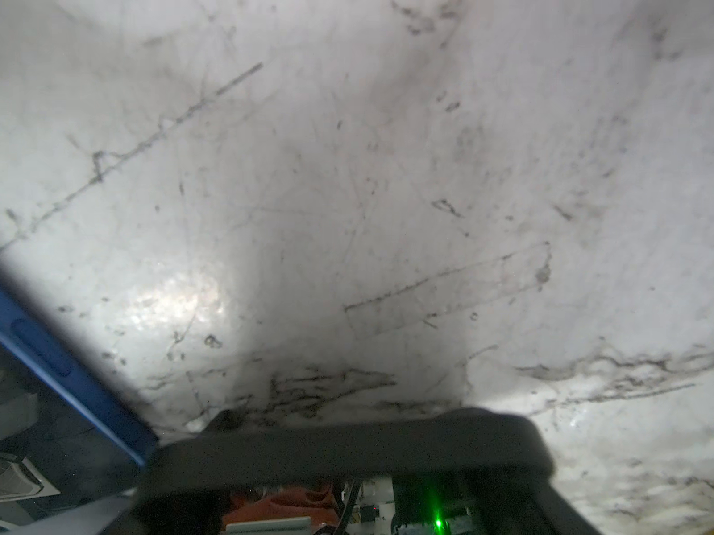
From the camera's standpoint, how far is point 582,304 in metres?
0.091

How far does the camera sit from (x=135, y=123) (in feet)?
0.204

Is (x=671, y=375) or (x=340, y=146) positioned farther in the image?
(x=671, y=375)

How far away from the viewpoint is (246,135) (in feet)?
0.213

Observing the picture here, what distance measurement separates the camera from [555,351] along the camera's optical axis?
9.8 centimetres

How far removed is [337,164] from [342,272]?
2.6cm

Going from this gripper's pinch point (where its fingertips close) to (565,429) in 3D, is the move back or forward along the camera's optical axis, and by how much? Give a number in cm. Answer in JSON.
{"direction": "forward", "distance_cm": 1.8}

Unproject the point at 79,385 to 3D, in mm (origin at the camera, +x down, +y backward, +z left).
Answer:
(30, -81, 75)

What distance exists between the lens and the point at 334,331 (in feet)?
0.286

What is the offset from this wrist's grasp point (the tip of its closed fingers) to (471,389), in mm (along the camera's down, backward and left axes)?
(-10, -5, -38)

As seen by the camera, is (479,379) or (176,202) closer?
(176,202)

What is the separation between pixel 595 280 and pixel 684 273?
0.092 ft

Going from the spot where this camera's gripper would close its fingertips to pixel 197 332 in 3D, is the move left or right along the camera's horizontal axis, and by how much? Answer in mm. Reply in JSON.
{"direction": "left", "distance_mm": 45}

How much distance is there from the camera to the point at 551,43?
63mm

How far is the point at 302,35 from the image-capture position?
0.058 m

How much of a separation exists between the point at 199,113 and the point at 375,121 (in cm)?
3.8

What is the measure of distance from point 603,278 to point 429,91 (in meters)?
0.073

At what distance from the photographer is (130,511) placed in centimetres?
6.1

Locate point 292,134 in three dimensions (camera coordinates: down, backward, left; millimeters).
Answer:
(-28, -66, 14)

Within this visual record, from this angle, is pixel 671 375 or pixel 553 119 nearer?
pixel 553 119

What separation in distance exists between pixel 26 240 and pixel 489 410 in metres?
0.139

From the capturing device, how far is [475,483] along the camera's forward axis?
8.6 cm

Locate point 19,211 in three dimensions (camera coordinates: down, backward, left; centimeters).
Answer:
(-1.2, -6.7, 7.7)

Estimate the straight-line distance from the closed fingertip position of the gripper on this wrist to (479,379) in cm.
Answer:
4.3

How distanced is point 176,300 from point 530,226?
0.096 metres

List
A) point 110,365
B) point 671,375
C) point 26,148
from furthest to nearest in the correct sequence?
point 671,375
point 110,365
point 26,148

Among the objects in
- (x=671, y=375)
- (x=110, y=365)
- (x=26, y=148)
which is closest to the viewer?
(x=26, y=148)
